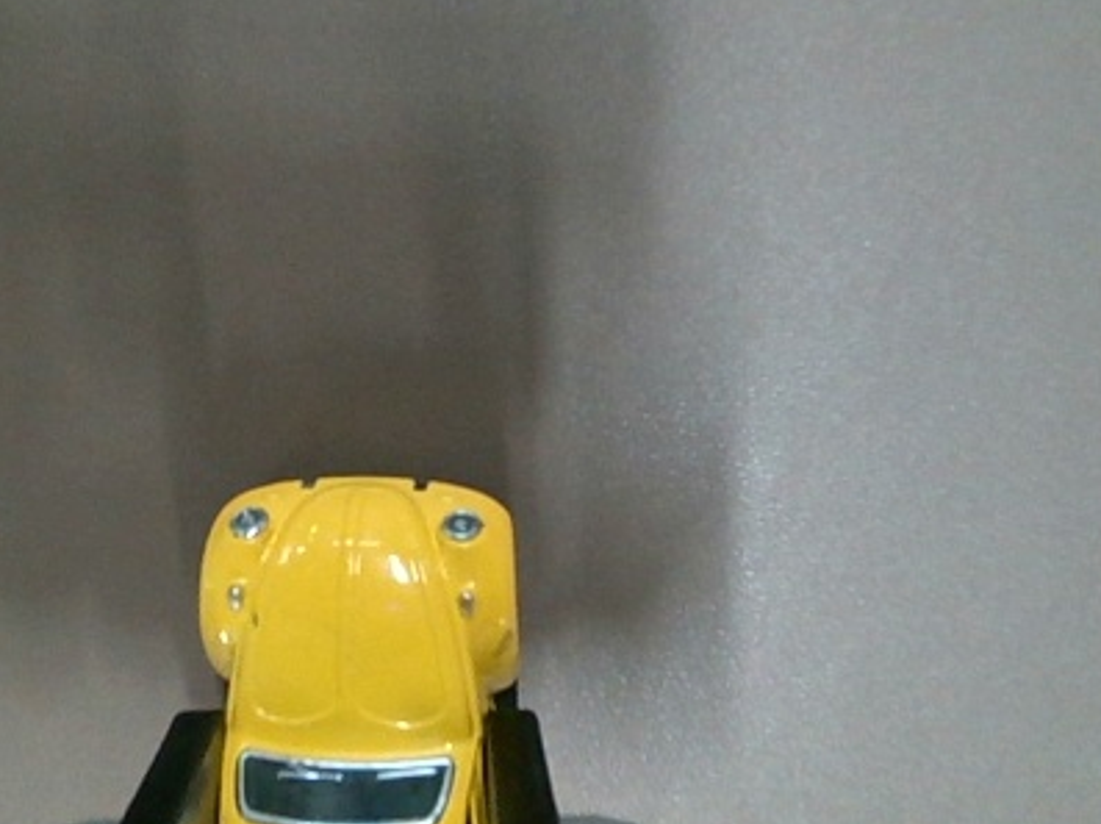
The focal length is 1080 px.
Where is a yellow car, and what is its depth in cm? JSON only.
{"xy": [356, 595], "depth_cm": 14.4}
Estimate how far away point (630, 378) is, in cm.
16.4
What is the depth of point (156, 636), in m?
0.175
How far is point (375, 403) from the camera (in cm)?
16.7
